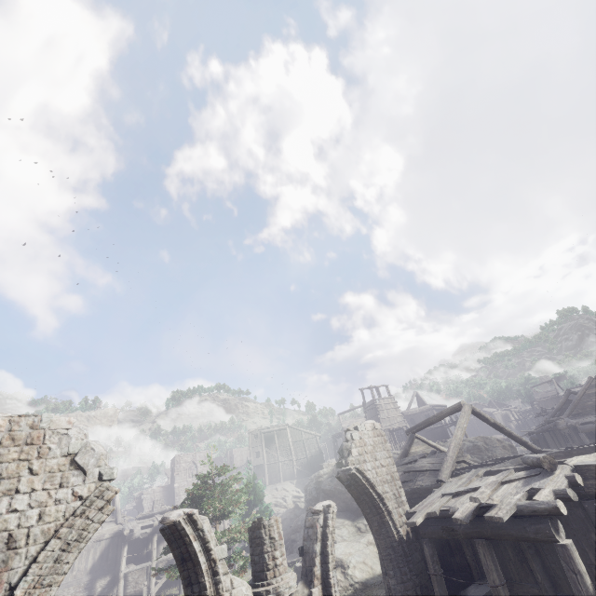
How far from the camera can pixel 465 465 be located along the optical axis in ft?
64.7

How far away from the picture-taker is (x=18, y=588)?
205 inches

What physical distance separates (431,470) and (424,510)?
429 centimetres

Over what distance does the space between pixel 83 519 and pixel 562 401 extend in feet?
164

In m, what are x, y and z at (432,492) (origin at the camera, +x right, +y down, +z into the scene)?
(5.53, 7.98, 12.24)

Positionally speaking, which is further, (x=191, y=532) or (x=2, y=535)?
(x=191, y=532)

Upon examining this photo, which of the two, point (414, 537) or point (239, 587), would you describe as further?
point (414, 537)

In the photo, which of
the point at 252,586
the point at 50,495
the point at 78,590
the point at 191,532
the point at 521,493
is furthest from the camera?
the point at 78,590

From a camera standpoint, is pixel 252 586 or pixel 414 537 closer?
pixel 252 586

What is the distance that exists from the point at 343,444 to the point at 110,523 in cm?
2831

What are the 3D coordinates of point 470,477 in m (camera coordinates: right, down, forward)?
(6.62, 6.87, 11.41)

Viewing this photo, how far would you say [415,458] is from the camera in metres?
15.8

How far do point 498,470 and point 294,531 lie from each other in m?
22.9

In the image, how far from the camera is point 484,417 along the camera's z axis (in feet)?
53.0

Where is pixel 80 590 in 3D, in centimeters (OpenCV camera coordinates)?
(-1734, 2336, 2377)

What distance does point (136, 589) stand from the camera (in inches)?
997

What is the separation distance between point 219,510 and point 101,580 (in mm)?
21288

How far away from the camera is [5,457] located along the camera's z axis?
20.0ft

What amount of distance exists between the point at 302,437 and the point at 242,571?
41.9m

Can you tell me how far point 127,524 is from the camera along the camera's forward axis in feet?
88.6

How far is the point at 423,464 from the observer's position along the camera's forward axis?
14.8 meters

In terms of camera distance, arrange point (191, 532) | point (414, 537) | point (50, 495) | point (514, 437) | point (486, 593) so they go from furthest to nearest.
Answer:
point (514, 437) > point (414, 537) > point (486, 593) > point (191, 532) > point (50, 495)

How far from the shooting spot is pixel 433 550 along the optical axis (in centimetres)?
1034
